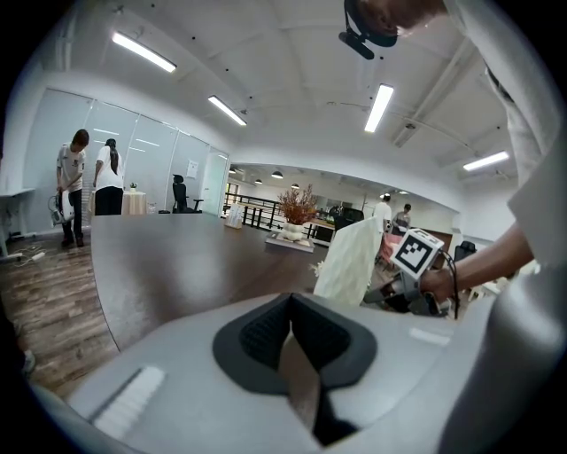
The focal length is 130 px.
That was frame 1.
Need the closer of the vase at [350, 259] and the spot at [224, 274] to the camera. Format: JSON {"answer": "vase at [350, 259]"}
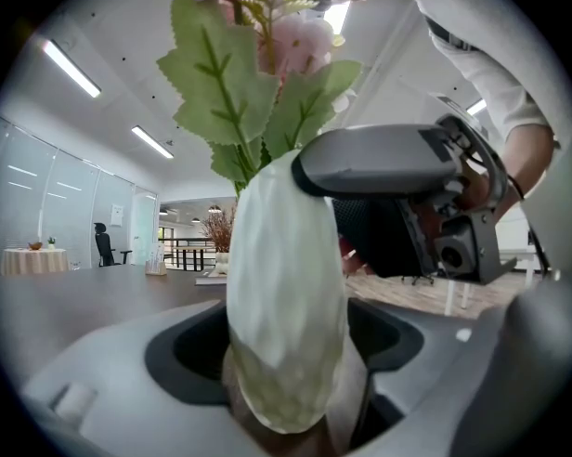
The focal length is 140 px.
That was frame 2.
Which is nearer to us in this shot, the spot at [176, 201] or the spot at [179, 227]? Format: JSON {"answer": "spot at [176, 201]"}
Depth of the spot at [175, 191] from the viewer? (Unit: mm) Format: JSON {"answer_mm": 3516}
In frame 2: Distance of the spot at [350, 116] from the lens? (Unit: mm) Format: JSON {"answer_mm": 2402}
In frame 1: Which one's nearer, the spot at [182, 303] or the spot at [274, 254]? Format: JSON {"answer": "spot at [182, 303]"}
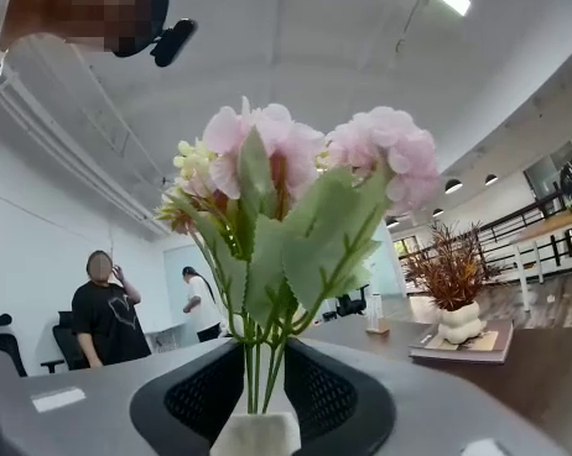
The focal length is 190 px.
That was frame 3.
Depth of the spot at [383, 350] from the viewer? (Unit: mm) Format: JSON {"answer_mm": 471}
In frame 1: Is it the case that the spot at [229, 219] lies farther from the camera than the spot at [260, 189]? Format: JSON {"answer": false}
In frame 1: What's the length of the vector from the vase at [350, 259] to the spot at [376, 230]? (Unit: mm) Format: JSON {"answer_mm": 48}
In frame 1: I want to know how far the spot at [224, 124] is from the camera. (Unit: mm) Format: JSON {"answer_mm": 3423}
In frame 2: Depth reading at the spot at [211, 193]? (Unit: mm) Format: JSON {"answer_mm": 3582}
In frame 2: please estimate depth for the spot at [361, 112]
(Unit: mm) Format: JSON {"answer_mm": 2123}
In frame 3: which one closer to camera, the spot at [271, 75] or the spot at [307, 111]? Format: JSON {"answer": "spot at [271, 75]"}
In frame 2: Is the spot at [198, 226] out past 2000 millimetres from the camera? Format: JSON {"answer": true}
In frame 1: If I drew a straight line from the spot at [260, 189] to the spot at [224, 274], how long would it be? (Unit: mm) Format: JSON {"answer_mm": 5564}
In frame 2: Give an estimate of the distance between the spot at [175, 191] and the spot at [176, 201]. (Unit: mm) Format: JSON {"answer_mm": 307}
